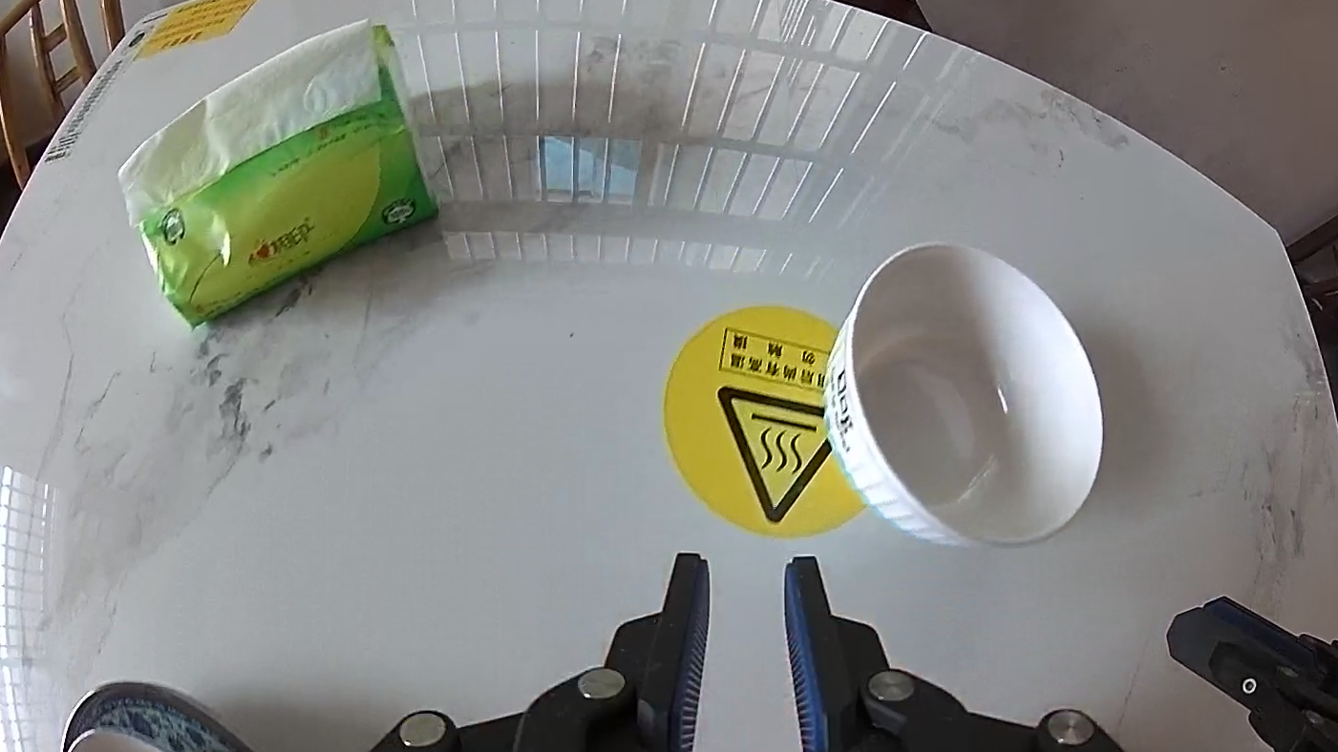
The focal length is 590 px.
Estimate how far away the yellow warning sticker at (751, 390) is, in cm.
24.6
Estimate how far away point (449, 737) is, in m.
0.064
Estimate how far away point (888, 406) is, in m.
0.236
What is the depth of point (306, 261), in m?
0.190
